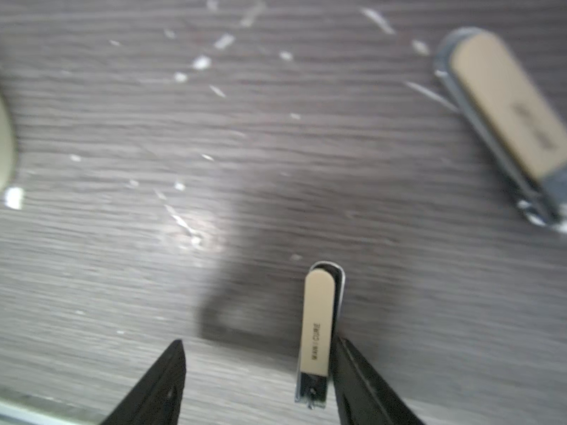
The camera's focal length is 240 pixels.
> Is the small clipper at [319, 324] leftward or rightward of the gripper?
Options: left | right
right
